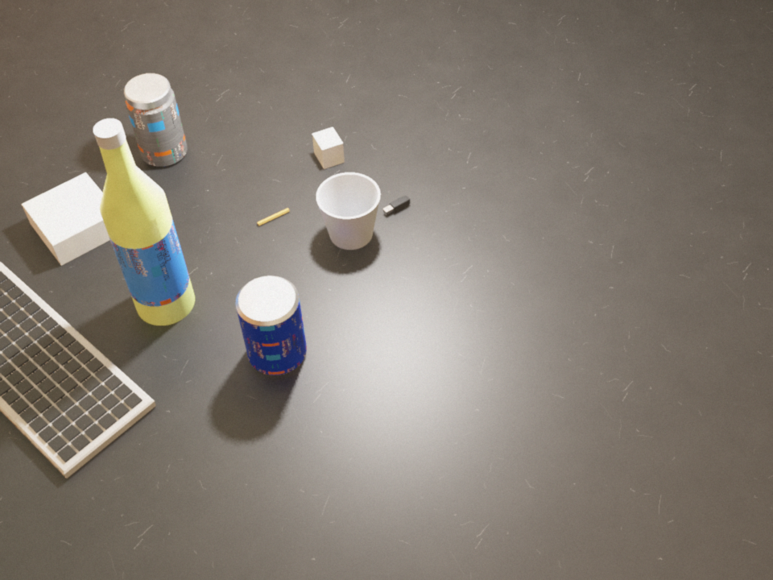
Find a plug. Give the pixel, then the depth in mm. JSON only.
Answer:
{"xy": [397, 205], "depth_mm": 1317}

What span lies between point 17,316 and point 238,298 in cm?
32.0

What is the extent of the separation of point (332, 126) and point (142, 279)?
44.1 centimetres

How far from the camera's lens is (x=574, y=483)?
3.474ft

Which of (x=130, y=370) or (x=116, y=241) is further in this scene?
(x=130, y=370)

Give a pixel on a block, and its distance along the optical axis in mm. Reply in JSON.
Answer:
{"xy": [328, 147], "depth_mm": 1354}

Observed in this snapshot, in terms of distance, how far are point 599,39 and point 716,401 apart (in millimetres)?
704

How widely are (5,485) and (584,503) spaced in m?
0.654

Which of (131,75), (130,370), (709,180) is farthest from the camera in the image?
(131,75)

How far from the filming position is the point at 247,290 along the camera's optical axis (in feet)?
3.616

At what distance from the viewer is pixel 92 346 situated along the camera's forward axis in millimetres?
1175

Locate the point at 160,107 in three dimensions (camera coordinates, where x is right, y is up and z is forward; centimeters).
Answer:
(-31.5, 25.4, 131.2)

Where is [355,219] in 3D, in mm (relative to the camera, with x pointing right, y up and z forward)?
(-40, 91, 1221)

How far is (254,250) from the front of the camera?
128.6cm

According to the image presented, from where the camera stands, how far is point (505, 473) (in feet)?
3.507

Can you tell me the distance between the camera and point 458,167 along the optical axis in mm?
1380

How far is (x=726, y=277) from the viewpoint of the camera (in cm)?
123.9

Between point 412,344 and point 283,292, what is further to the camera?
point 412,344

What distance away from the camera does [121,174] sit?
3.384 ft
